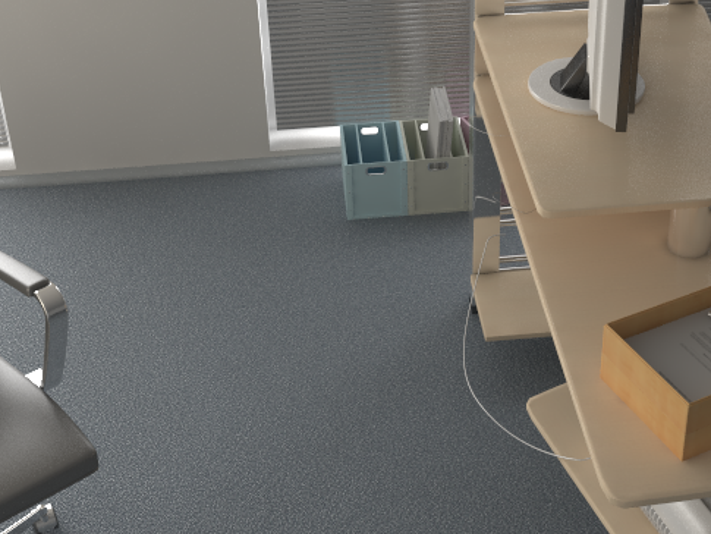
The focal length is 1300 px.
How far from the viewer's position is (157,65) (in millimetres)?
3977

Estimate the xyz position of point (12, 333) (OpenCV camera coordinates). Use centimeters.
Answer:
(-92, 18, 356)

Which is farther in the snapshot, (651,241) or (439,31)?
(439,31)

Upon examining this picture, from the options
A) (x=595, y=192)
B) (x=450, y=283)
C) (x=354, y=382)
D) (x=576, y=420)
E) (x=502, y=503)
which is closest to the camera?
(x=595, y=192)

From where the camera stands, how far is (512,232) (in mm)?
3846

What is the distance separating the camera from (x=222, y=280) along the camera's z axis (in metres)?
3.71

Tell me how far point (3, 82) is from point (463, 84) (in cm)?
143

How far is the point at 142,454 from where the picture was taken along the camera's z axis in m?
3.17

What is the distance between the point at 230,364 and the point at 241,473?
0.39 m

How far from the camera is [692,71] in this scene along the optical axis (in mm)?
2750

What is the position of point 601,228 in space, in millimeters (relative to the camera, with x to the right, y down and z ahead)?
(489, -77, 2562)

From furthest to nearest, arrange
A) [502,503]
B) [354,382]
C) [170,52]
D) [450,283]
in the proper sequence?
[170,52] > [450,283] > [354,382] > [502,503]

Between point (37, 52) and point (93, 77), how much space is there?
0.59 feet

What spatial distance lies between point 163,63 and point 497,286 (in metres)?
1.30

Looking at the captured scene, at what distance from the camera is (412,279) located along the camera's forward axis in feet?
12.1

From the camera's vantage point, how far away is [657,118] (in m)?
2.59

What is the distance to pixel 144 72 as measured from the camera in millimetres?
3986

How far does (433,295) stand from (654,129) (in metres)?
1.18

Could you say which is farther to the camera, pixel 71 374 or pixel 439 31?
pixel 439 31

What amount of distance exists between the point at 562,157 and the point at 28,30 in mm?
2019

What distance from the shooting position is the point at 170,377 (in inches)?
133

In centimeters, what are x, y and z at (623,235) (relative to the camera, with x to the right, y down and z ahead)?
(53, -6, 254)

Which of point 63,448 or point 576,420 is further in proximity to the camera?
point 576,420
